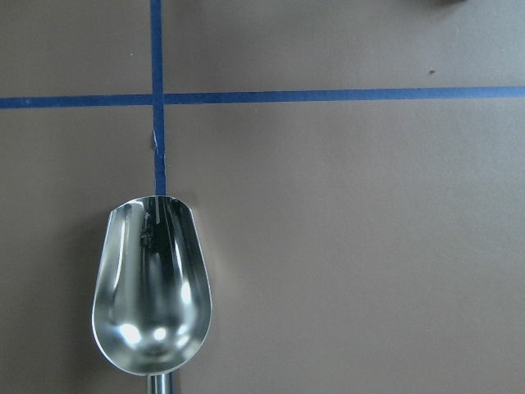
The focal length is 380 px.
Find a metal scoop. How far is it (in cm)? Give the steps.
Location: (152, 303)
Opposite edges: (142, 374), (169, 197)
Apparent span = √((169 - 142)² + (374 - 197)²) = 179 px
Physical span ≈ 14.9 cm
Distance = focal length · physical span / apparent span = 380 · 14.9 / 179 = 31.6 cm
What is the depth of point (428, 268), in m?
0.362
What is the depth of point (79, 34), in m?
0.348
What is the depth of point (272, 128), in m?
0.356
